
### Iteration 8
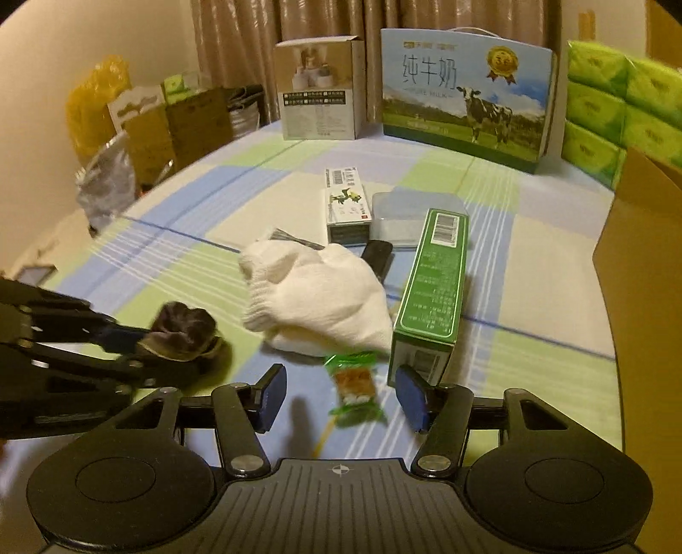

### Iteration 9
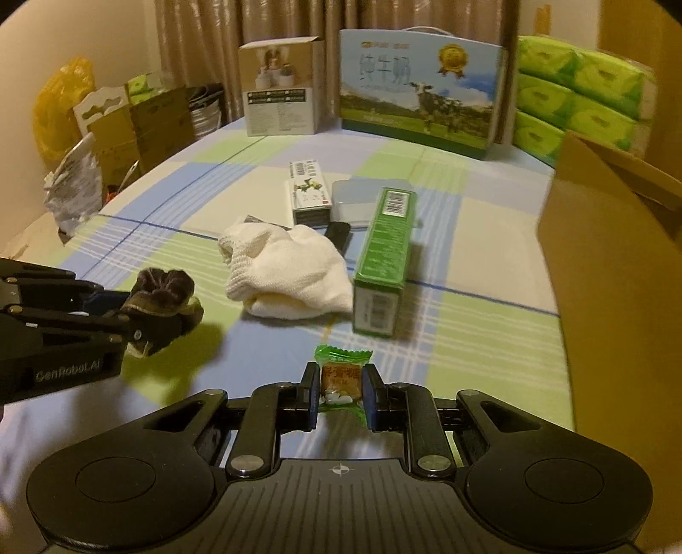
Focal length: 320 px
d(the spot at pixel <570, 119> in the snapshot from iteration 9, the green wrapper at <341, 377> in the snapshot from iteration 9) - 57.3cm
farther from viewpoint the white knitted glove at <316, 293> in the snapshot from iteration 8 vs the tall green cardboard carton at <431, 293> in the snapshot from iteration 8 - the white knitted glove
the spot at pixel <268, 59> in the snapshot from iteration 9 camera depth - 42.5cm
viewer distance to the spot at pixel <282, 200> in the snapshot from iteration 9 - 36.0cm
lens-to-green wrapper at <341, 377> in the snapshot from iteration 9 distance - 12.8cm
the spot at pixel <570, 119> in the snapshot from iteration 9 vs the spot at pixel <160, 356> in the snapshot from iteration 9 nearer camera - the spot at pixel <160, 356> in the snapshot from iteration 9
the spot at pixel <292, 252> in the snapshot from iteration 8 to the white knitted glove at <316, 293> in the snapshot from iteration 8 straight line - 3.0cm
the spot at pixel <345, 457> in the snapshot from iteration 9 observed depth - 16.3cm
